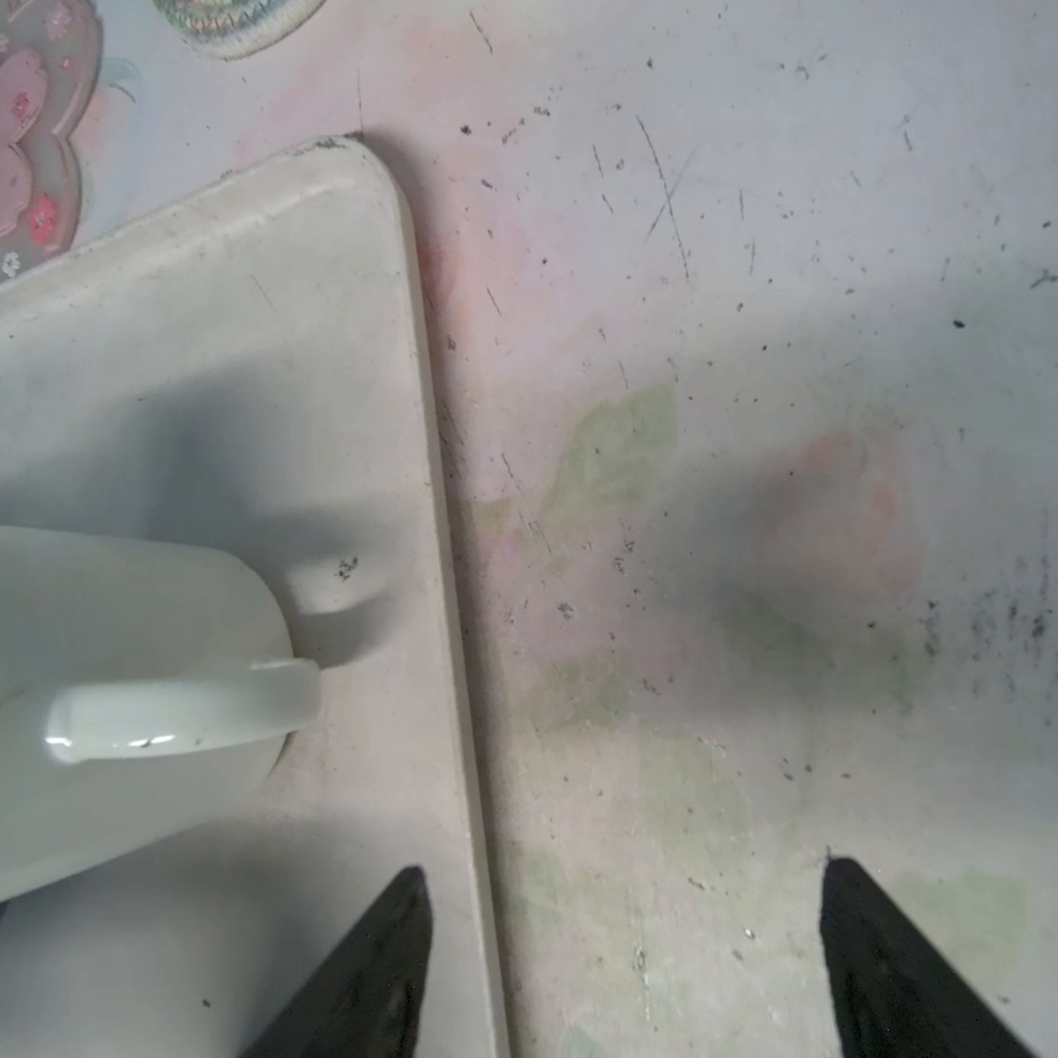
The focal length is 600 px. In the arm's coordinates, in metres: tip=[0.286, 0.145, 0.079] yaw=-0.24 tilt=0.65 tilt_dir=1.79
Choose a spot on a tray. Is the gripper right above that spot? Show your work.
Tray: pixel (185, 391)
Where the gripper would land: (695, 781)
Offset right in the picture ≈ -0.181 m
Offset up in the picture ≈ 0.118 m
Picture right, in the arm's axes = (cos(yaw), sin(yaw)) = (cos(-0.24), sin(-0.24)) = (0.971, -0.238)
Picture up, in the arm's axes = (-sin(yaw), cos(yaw)) = (0.238, 0.971)
Move = offset right * picture right + offset up * picture up = -0.181 * (0.971, -0.238) + 0.118 * (0.238, 0.971) = (-0.148, 0.158) m
Target = tip + move = (0.286, 0.145) + (-0.148, 0.158) = (0.138, 0.303) m
Distance to move = sqrt((-0.148)^2 + 0.158^2) = 0.216 m
Lined up (within 0.02 m)? 0.216 >= 0.02, so no
